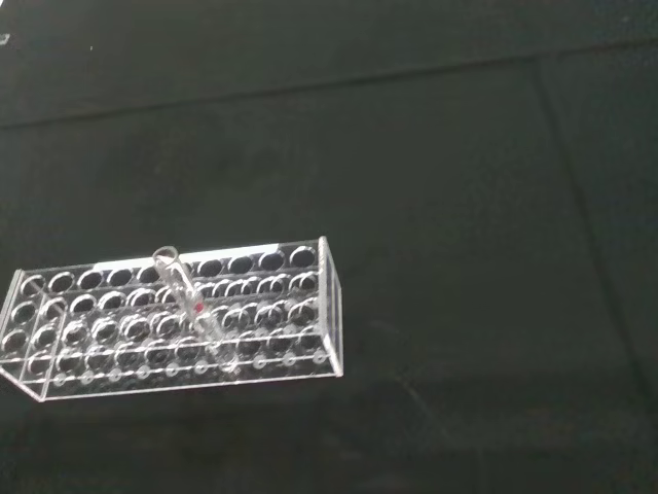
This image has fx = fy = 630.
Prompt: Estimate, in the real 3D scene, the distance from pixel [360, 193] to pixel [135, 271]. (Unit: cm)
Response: 21.3

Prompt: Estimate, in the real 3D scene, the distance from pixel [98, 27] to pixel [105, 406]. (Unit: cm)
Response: 54.1

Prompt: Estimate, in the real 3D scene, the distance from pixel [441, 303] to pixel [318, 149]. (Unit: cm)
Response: 21.6

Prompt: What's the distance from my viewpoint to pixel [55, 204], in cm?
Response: 64.1

